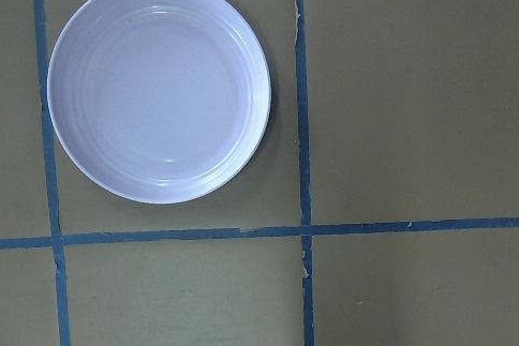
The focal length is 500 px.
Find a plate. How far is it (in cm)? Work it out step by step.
Pixel: (159, 77)
Edges: (48, 94), (269, 94)
Size in the image = 269 - 48 = 221 px
Real size ≈ 20.0 cm
Distance from the camera = focal length × real size / size in the image = 500 × 20.0 / 221 = 45.2 cm
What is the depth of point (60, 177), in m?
0.480
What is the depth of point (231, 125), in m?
0.472
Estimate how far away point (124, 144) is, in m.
0.473
